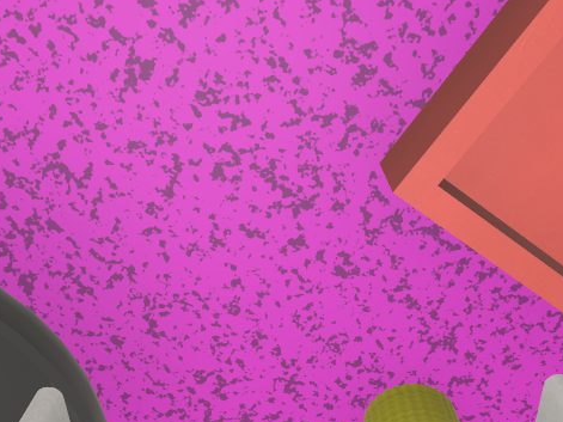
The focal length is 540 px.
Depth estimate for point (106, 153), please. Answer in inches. Roughly 5.6 in.
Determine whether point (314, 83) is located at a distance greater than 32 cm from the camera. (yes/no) No
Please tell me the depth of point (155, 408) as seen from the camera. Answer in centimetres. I'd say 17.3 cm.
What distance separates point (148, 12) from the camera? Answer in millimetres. About 130 mm.
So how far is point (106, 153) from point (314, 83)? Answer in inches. About 2.3 in.
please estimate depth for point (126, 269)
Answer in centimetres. It's 15.5 cm away.
